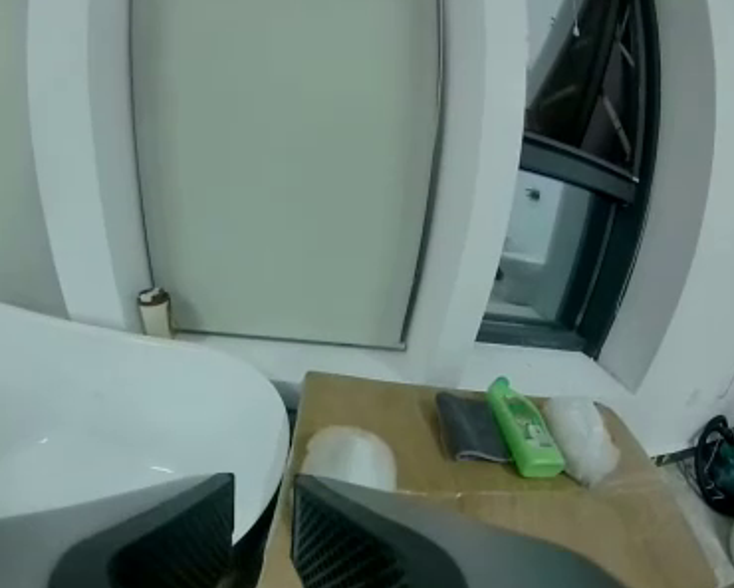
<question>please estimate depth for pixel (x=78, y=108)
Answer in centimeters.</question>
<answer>43.0 centimeters.</answer>
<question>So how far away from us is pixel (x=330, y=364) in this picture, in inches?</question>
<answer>33.1 inches.</answer>
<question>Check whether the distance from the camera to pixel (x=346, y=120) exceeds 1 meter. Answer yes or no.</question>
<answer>No.</answer>
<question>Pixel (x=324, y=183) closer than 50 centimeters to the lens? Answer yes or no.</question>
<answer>No.</answer>
